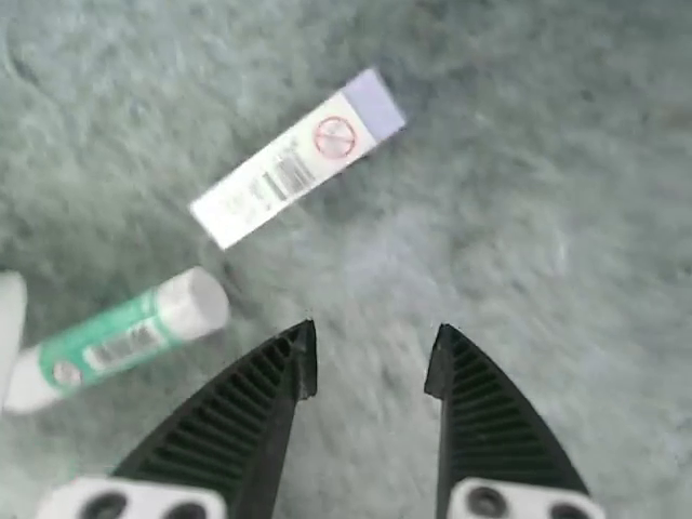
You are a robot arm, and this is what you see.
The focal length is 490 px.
Which one is closer to the lens, point x=55, y=274 or point x=205, y=473, in this image? Reply in plain English.
It's point x=205, y=473.
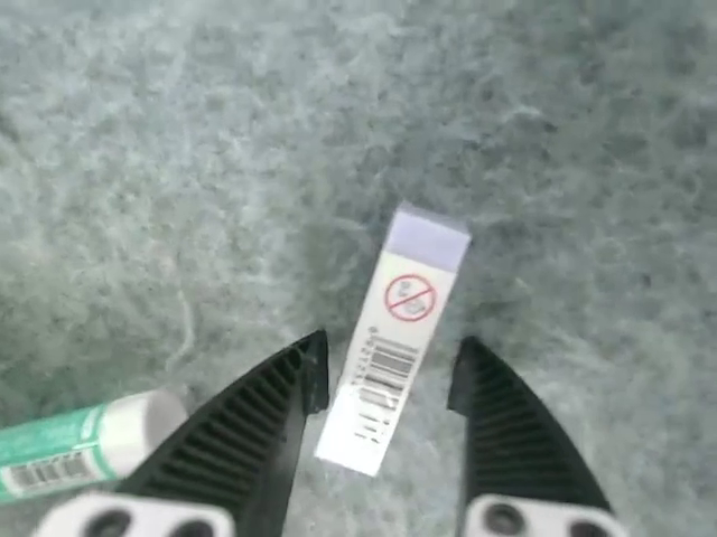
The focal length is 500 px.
Which one is closer to the lens, point x=585, y=473 or point x=233, y=349, in this image? Reply in plain English.
It's point x=585, y=473.
